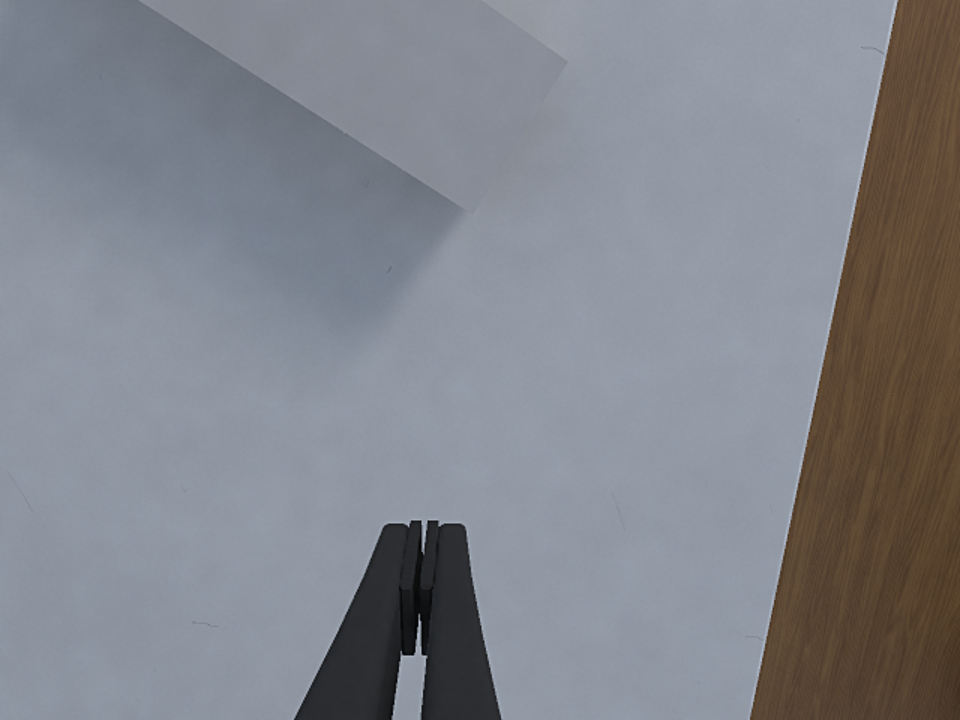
<question>Is the block located at 393,75 positioned less than 2.2 in from the arm's fingertips?</question>
<answer>no</answer>
<question>whats the distance to pixel 5,452 from the gripper fingers</question>
<answer>~6 in</answer>
<question>Which way and how far, horizontally and vertically, to line the fingers up with pixel 89,155?</question>
<answer>4 in to the left, 3 in up</answer>
<question>I need to point straight at pixel 629,386. How much left/right, how much up/down?</question>
<answer>2 in to the right, 0 in up</answer>
